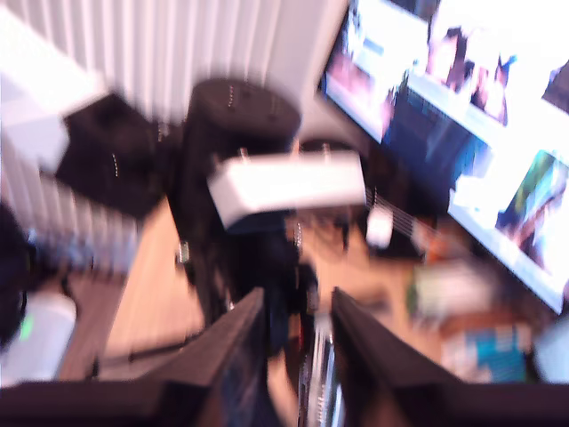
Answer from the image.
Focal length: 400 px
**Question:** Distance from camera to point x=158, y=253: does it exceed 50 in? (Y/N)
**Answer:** N

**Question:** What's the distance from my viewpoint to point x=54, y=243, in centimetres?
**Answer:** 141.4 cm

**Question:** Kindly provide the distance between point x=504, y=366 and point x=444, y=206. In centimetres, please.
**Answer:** 24.8 cm

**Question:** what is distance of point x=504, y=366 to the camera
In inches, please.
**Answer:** 21.1 in

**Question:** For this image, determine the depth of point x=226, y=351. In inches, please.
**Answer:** 3.5 in

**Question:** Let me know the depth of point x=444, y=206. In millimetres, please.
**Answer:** 659 mm

